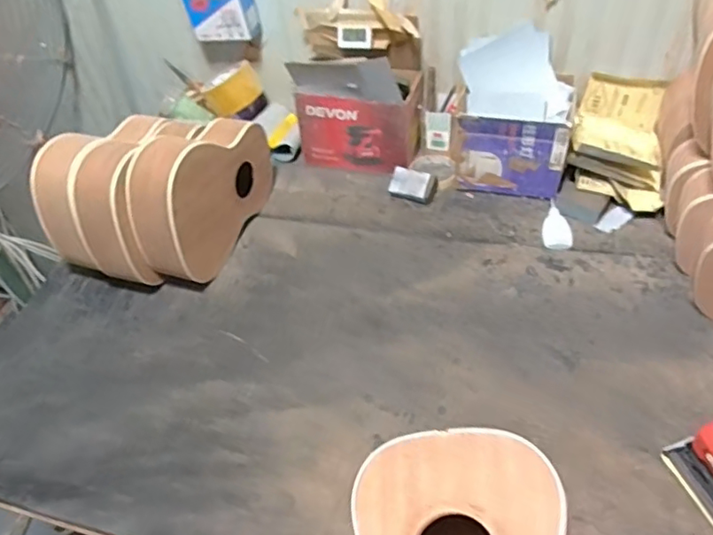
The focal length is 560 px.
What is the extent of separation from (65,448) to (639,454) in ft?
2.20

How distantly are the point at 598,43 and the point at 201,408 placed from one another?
2.545 ft

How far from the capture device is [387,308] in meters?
0.80

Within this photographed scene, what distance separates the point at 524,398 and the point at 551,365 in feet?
0.19

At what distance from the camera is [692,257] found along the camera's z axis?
28.16 inches

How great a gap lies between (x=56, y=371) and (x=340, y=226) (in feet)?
1.51

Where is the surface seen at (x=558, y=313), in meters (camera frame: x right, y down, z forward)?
(0.269, 0.061, 0.753)

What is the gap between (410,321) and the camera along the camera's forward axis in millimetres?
776

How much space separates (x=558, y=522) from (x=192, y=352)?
1.766 feet

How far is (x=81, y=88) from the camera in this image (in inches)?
47.40

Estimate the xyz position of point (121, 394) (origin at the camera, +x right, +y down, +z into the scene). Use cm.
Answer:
(-30.4, 16.5, 73.1)

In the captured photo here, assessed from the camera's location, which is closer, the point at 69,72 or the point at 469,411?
the point at 469,411

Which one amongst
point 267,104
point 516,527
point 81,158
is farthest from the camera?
point 267,104

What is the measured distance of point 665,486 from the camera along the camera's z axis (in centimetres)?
60.7

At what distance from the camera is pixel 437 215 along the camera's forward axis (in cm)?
91.4

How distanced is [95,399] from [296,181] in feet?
1.58

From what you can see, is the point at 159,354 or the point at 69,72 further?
the point at 69,72

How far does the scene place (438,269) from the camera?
83.7cm

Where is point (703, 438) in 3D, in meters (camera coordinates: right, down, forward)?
(0.362, 0.179, 0.589)

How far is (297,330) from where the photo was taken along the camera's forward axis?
781 mm

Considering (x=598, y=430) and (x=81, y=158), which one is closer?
(x=598, y=430)

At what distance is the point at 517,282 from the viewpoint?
80.1 cm

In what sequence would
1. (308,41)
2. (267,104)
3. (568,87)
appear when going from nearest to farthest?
(568,87), (308,41), (267,104)
